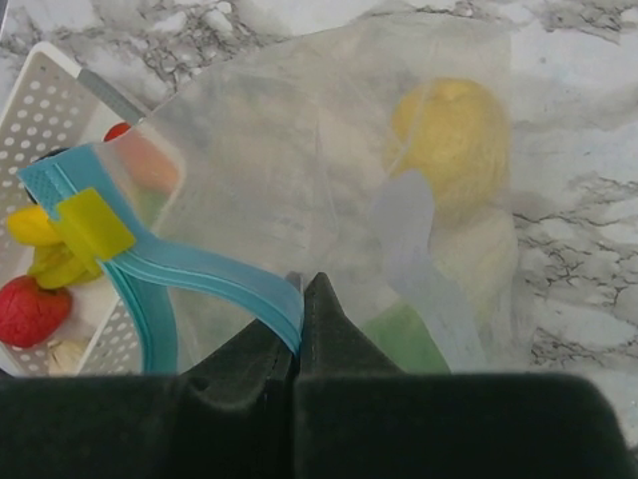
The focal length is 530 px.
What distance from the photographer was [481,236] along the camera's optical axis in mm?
368

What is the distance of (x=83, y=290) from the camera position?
0.537 metres

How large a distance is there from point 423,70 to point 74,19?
1.268ft

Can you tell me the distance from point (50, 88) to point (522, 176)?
1.358 feet

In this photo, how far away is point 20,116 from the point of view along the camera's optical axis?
0.471 m

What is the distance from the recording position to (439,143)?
1.232ft

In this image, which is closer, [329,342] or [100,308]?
[329,342]

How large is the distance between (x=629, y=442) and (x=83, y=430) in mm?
389

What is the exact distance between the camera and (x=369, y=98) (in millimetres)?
408

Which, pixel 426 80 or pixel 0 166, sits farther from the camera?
pixel 0 166

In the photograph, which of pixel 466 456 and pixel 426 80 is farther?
pixel 426 80

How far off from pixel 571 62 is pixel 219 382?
355mm

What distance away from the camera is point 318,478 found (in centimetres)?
3.1

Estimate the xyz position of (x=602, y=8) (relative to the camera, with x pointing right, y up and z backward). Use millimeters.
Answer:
(189, 153, -334)

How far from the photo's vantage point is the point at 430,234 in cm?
37.8

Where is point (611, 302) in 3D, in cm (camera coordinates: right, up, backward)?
(19.1, -4.1, -33.8)

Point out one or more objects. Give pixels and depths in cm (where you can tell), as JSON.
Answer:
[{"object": "clear zip-top bag", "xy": [339, 158]}, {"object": "yellow slider", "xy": [92, 226]}, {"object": "yellow fruit", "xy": [453, 136], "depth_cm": 37.1}]

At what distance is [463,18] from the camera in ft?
1.224
